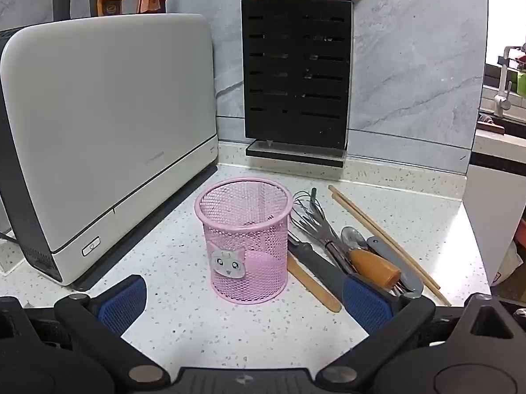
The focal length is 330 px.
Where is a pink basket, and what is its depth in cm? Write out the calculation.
Pixel: (243, 214)
Opposite edges: (236, 302), (245, 178)
Size in the image = √((245 − 236)² + (302 − 178)²) = 124 px
True size ≈ 12.5 cm
Distance from the camera = focal length × true size / size in the image = 330 × 12.5 / 124 = 33.3 cm
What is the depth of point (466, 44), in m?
0.37
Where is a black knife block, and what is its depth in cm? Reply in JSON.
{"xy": [297, 43], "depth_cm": 42.5}
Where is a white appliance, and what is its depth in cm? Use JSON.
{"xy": [96, 115], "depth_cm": 30.6}
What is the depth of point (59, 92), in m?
0.26
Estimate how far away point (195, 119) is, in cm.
50.1
